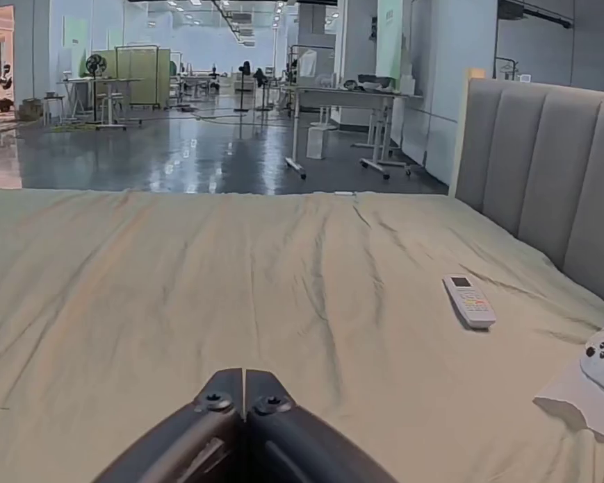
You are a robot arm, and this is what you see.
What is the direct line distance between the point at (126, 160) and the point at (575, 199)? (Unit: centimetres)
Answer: 368 cm
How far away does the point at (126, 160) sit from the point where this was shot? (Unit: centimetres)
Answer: 350 cm
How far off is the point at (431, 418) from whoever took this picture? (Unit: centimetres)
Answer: 38 cm
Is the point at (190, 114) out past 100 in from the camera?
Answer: yes
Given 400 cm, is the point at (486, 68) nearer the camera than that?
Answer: yes
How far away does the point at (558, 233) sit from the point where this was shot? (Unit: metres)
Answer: 0.70 m
